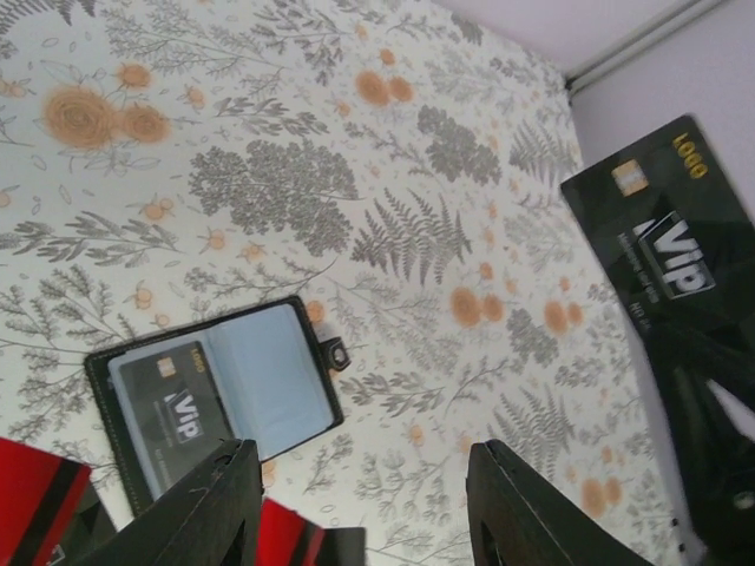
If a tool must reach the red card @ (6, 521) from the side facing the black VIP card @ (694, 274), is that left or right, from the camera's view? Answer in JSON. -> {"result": "right"}
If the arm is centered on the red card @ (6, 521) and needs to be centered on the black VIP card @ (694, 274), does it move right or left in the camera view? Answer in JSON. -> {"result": "right"}
